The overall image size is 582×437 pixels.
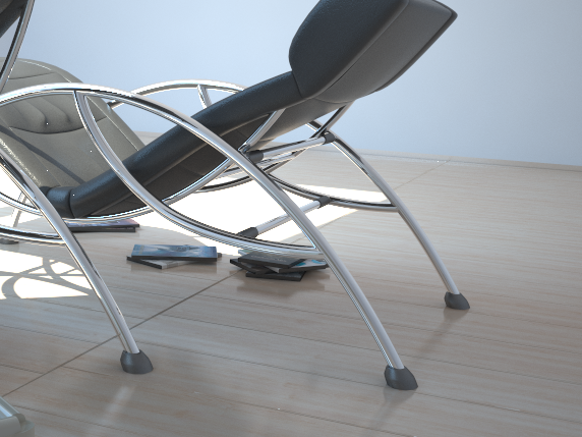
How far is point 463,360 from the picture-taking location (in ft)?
7.84

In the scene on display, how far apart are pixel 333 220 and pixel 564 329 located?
5.53 ft

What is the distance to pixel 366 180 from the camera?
5.64m

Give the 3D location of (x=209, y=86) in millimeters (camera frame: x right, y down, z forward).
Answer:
(-280, -452, 3052)

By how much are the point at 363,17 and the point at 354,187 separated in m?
3.25

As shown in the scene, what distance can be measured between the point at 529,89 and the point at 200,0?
274cm

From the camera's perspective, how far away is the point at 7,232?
2.24 m

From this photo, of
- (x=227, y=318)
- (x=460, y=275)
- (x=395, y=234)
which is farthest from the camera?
(x=395, y=234)

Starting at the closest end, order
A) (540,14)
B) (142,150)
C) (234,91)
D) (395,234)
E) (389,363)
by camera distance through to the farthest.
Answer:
1. (389,363)
2. (142,150)
3. (234,91)
4. (395,234)
5. (540,14)

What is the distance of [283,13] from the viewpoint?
720 cm

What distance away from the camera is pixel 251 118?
2.25 metres

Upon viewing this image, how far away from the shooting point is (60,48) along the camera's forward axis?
7960 millimetres

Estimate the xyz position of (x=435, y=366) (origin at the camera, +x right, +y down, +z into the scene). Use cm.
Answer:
(36, 37, 233)

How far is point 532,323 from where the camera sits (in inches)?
108

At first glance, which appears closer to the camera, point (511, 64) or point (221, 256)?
point (221, 256)

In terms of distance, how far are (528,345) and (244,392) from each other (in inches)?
34.9

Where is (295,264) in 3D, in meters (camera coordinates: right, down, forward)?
(0.01, 0.16, 3.14)

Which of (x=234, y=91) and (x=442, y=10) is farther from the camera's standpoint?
(x=234, y=91)

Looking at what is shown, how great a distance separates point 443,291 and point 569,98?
13.0 feet

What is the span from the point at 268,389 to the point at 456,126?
506cm

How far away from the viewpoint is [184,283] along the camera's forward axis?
9.82 ft

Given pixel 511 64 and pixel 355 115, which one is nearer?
pixel 511 64

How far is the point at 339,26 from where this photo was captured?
2.11 m
